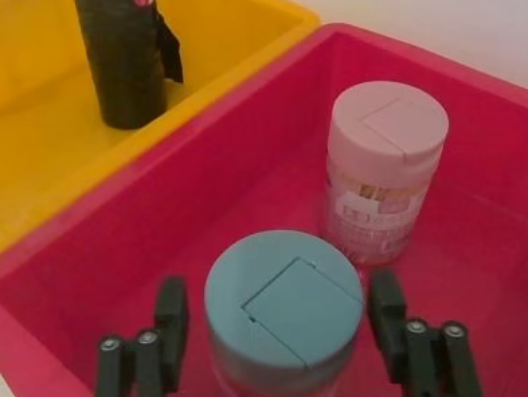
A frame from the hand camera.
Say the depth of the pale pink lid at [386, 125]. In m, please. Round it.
Approx. 0.22 m.

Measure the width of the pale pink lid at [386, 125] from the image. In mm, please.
Approx. 45 mm.

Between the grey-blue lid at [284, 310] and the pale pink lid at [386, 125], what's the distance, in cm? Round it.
Approx. 10 cm.

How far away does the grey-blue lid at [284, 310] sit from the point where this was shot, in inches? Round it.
Approx. 6 in.

